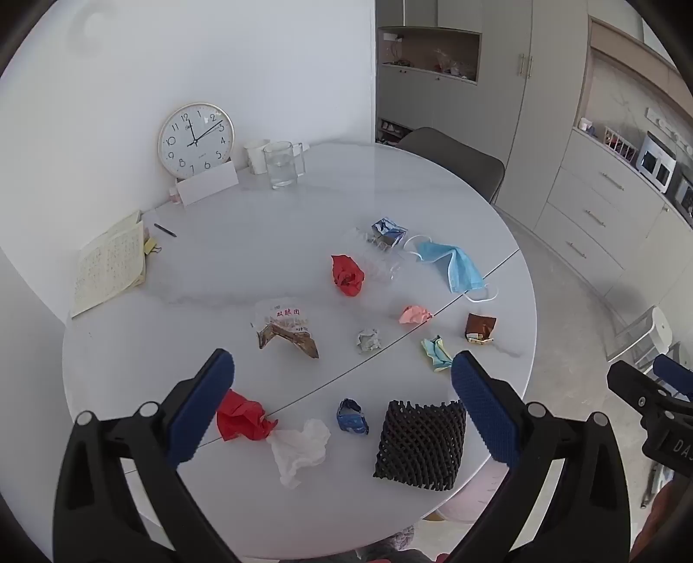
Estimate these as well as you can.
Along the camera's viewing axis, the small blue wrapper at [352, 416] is 0.304 m out.
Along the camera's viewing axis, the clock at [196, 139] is 0.644 m out.
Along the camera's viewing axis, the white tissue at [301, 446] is 0.299 m out.
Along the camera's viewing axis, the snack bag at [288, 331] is 0.378 m out.
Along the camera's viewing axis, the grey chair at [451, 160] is 0.777 m out.
